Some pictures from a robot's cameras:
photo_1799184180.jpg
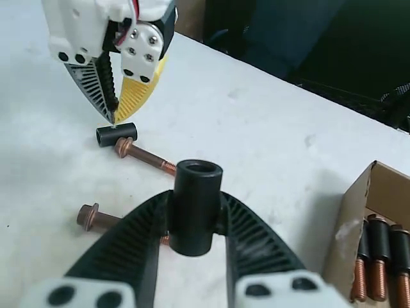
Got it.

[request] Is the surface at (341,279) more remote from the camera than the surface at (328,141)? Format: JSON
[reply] {"estimate": false}
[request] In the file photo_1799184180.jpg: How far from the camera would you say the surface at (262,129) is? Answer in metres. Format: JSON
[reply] {"estimate_m": 0.336}
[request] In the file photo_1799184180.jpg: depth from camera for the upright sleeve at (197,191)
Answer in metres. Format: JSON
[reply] {"estimate_m": 0.120}
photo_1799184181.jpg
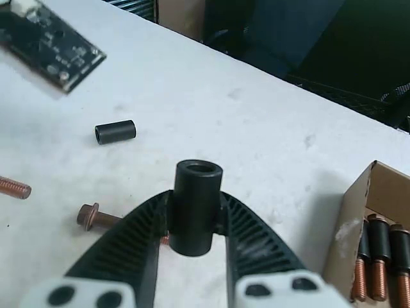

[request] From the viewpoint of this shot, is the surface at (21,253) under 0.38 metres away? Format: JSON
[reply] {"estimate": true}
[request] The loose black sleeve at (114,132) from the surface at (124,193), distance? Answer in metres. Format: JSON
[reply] {"estimate_m": 0.057}
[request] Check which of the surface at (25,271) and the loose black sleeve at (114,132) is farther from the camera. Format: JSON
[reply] {"estimate": "loose black sleeve at (114,132)"}
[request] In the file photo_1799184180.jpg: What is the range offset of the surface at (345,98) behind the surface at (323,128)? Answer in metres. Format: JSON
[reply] {"estimate_m": 0.106}
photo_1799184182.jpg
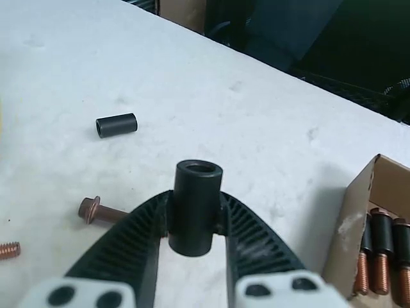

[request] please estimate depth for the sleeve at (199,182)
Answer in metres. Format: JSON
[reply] {"estimate_m": 0.121}
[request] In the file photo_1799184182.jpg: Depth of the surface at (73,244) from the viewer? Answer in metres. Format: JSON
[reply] {"estimate_m": 0.197}
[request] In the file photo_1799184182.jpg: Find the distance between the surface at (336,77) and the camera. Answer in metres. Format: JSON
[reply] {"estimate_m": 0.458}
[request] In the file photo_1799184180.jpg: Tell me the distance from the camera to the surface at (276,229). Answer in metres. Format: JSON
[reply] {"estimate_m": 0.242}
